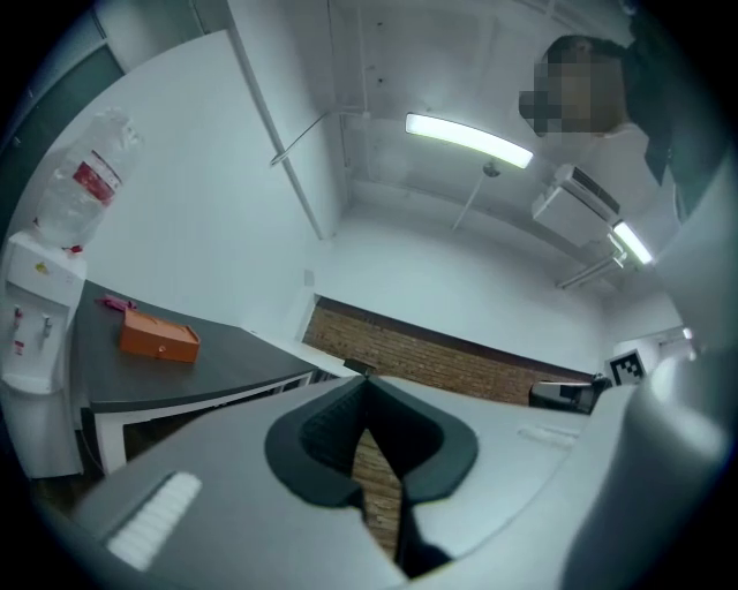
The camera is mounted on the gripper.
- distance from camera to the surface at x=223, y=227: 86 centimeters.
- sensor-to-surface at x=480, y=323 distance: 181 centimeters.
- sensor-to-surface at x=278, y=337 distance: 155 centimeters.
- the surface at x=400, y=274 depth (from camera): 205 centimeters.
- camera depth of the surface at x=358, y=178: 211 centimeters.
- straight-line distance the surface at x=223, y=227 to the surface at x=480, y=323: 253 centimeters.
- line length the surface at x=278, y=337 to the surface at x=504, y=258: 296 centimeters.
